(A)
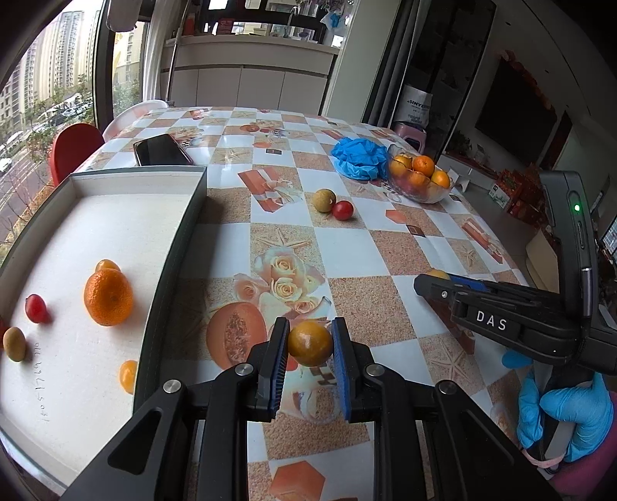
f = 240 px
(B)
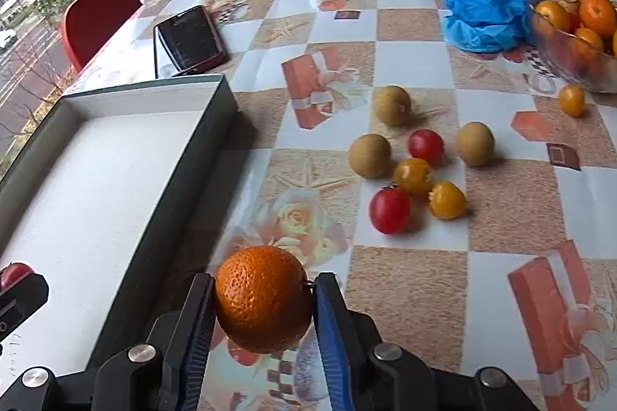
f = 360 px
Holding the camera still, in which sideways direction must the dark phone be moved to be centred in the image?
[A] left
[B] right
B
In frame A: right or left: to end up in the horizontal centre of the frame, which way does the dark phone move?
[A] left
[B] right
B
